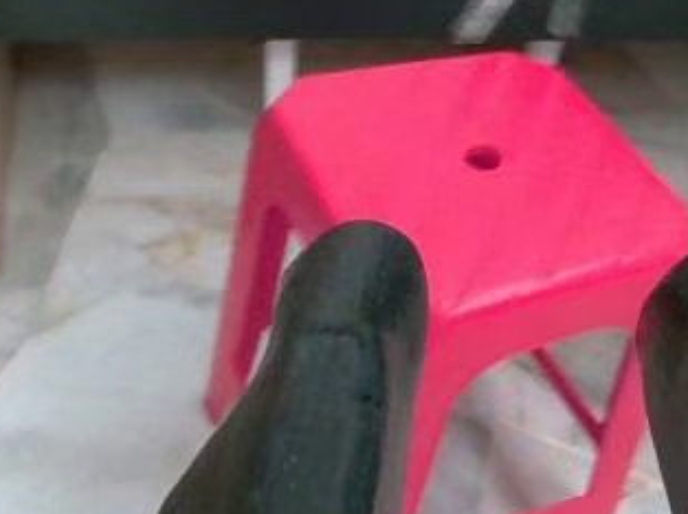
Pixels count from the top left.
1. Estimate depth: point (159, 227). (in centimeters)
Point (159, 227) sits about 111.4 cm away.
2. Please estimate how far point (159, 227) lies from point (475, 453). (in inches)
Around 18.3 in, point to point.
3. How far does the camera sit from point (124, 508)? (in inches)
Looks like 34.5 in.
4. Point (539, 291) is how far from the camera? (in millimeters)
Close to 559 mm.
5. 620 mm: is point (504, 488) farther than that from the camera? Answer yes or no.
Yes.
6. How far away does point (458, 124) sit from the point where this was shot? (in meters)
The camera is 0.660 m from point (458, 124).
